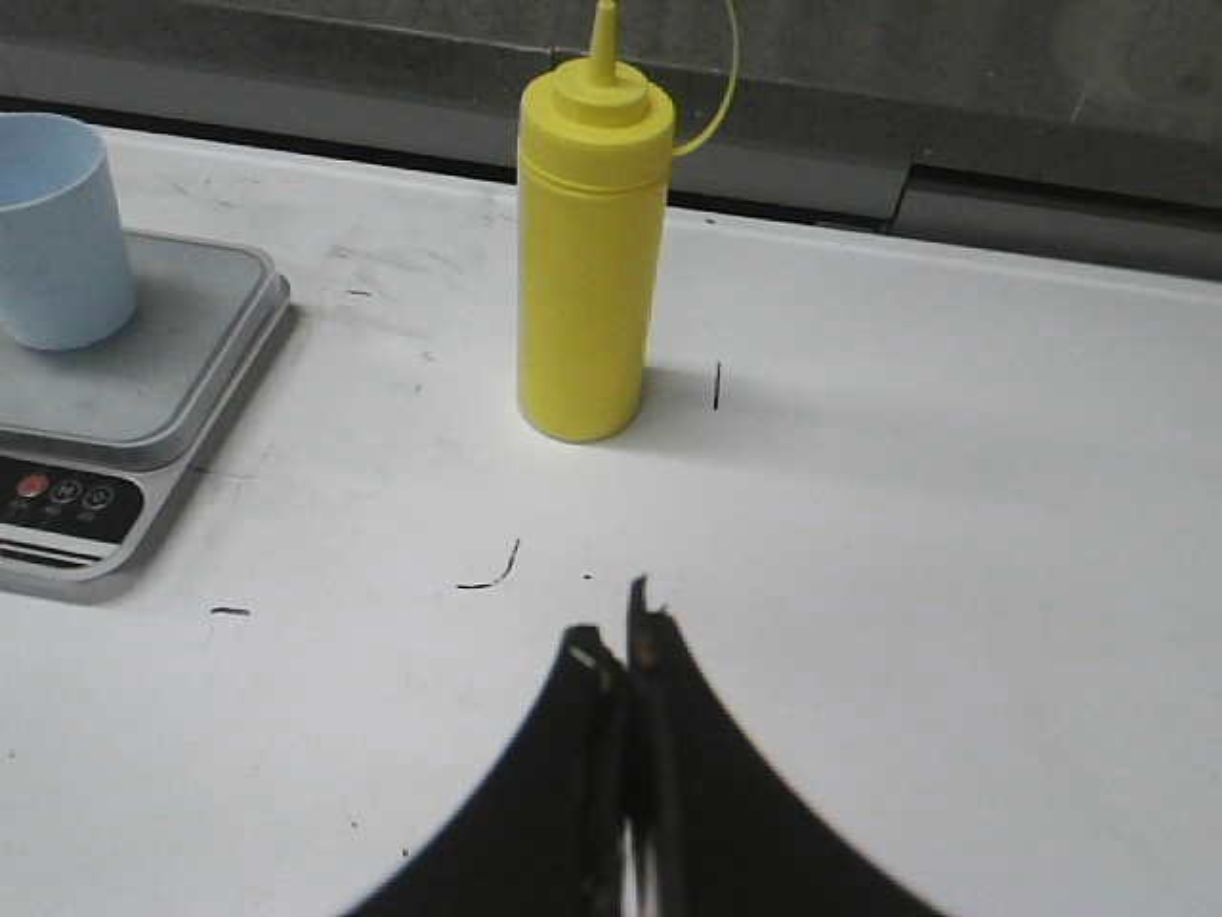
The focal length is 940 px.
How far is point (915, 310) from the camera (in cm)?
55.4
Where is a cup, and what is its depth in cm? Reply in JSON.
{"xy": [56, 230], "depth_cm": 38.9}
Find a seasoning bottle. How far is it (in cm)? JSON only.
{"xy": [589, 258], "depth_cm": 37.9}
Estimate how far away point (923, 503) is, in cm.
45.3
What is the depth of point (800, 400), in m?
0.496
